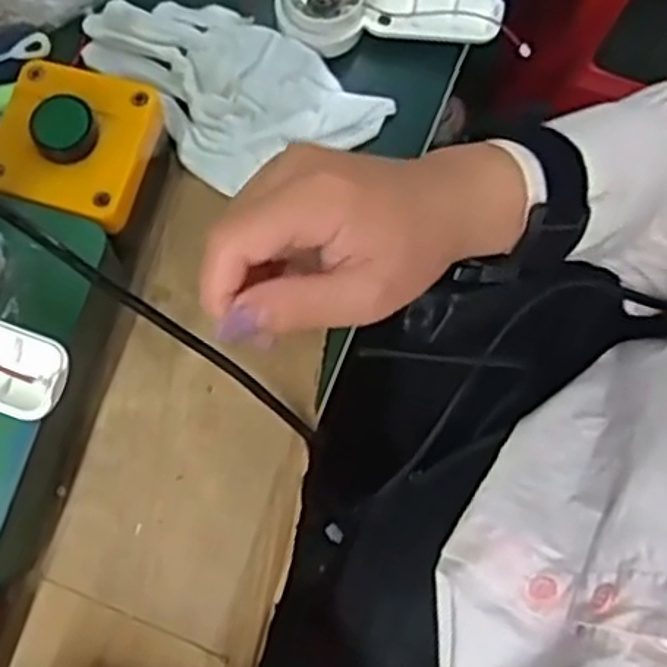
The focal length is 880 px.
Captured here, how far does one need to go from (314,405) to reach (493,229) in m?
0.119

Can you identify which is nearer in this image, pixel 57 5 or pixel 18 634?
pixel 18 634

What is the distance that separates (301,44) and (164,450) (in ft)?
0.713

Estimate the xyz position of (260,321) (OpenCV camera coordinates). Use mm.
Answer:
(-27, -4, 322)

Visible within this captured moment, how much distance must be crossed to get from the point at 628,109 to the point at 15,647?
0.363 metres

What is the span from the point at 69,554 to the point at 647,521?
24.4 centimetres

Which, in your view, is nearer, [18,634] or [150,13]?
[18,634]

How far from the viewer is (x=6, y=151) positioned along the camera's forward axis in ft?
1.266

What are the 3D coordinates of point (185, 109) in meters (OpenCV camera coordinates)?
(-0.076, -0.114, 0.446)

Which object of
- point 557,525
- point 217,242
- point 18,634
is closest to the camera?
point 217,242

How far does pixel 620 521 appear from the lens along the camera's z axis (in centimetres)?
33.7

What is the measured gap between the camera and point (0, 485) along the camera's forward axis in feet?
1.145

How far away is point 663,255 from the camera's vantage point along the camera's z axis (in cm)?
42.2

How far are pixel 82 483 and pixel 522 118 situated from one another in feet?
2.936

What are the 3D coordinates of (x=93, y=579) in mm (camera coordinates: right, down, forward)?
(-112, 114, 397)

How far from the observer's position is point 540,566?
40.5 cm

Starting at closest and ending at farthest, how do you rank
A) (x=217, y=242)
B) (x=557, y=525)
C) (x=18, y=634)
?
1. (x=217, y=242)
2. (x=18, y=634)
3. (x=557, y=525)

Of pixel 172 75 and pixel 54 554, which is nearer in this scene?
pixel 54 554

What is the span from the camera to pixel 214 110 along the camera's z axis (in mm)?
443

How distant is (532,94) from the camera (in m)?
1.151

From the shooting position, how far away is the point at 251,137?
434 millimetres

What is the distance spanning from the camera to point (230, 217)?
320 mm

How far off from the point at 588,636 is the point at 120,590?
0.200 m
